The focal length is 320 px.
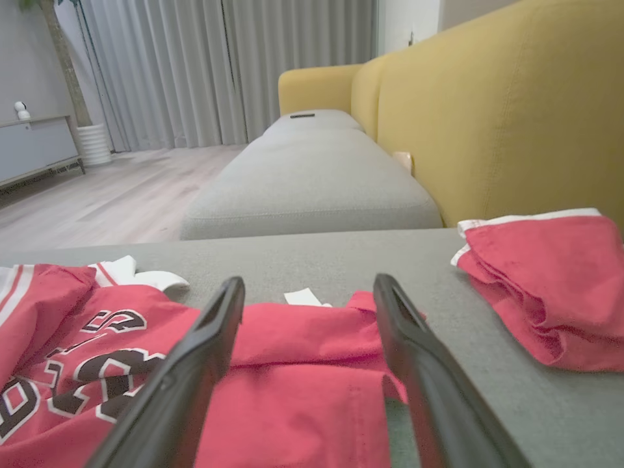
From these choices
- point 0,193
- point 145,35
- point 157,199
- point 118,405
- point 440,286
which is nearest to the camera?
point 118,405

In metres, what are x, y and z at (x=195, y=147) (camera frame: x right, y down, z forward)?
(-1.337, -0.987, 3.747)

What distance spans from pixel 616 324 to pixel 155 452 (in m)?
0.269

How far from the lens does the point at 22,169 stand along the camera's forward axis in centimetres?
216.3

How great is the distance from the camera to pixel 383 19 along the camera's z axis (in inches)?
114.80

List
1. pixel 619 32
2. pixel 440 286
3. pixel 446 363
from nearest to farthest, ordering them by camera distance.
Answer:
pixel 446 363
pixel 440 286
pixel 619 32

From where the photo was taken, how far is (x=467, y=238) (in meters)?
0.309

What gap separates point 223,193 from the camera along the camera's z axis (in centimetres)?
72.0

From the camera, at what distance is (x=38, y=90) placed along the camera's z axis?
108.21 inches

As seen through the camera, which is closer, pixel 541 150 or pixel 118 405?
pixel 118 405

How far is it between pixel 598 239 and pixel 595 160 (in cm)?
34.4

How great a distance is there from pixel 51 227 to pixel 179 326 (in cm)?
186.3

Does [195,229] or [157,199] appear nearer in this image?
[195,229]

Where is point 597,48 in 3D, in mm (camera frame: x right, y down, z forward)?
(410, -267, 469)

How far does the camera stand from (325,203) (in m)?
0.660

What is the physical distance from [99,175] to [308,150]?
2.481 m

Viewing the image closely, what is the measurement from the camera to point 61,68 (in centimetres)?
290.3

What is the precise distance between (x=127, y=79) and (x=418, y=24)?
3064 mm

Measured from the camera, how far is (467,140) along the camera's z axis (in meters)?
0.608

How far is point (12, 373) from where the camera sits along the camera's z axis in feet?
0.639

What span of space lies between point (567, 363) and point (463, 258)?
0.414 feet

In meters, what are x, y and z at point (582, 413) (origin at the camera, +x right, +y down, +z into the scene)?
(0.160, 0.106, 0.179)

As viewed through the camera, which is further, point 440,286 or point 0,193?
point 0,193
